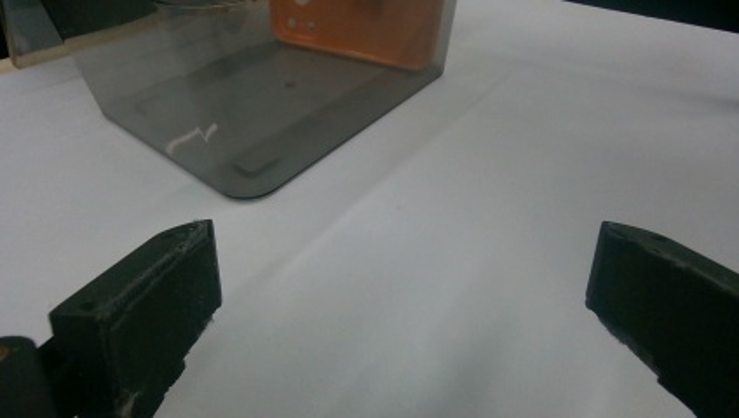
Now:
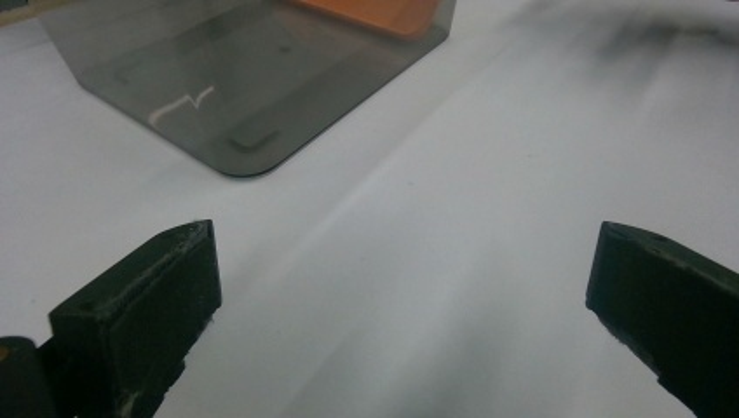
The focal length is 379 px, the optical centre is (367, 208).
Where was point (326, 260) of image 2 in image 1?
[318, 276]
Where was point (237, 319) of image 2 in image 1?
[233, 329]
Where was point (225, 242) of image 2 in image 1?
[226, 259]
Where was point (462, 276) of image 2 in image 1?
[445, 293]
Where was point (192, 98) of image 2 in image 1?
[202, 129]
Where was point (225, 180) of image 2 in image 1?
[228, 201]
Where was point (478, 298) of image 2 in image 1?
[459, 315]
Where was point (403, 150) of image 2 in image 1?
[396, 177]
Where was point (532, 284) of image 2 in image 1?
[511, 303]
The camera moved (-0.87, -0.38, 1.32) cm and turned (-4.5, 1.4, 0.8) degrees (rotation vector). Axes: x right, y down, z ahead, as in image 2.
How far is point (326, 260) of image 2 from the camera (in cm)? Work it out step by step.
Same point in image 1: (318, 276)
Lens distortion: small
Without the rotation = (318, 276) rotated by (4.5, -1.4, -0.8) degrees = (310, 247)
Shift in x = 310 − 326 = -16 px
Pixels from centre = 310 − 367 = -57 px
Depth = (focal length × move right − pixels from centre × move ahead) ÷ shift = (379 × (-0.87) − (-57) × 1.32) ÷ (-16) = (-329.73 − (-75.24)) ÷ (-16) = -254.49 ÷ (-16) = 15.9 cm
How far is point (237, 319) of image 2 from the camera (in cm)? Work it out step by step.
Same point in image 1: (233, 329)
Lens distortion: small
Without the rotation = (233, 329) rotated by (4.5, -1.4, -0.8) degrees = (227, 300)
Shift in y = 300 − 319 = -19 px
Pixels from centre = 300 − 208 = 92 px
Depth = (focal length × move down − pixels from centre × move ahead) ÷ shift = (379 × (-0.38) − 92 × 1.32) ÷ (-19) = (-144.02 − 121.44) ÷ (-19) = -265.46 ÷ (-19) = 14.0 cm
